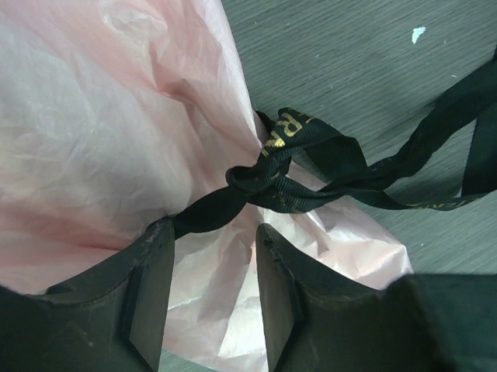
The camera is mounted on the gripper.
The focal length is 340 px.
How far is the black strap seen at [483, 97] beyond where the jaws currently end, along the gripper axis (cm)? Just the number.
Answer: 9.5
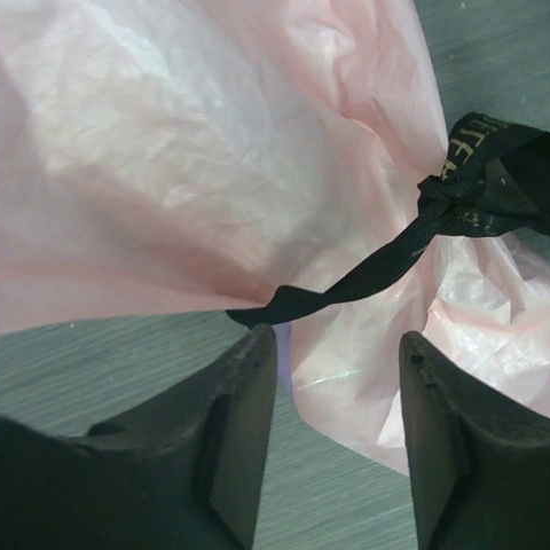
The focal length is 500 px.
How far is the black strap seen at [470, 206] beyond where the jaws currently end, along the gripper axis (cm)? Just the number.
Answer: 3.9
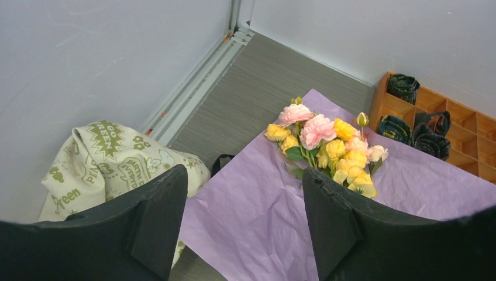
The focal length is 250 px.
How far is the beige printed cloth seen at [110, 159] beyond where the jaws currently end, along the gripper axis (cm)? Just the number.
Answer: 12.9
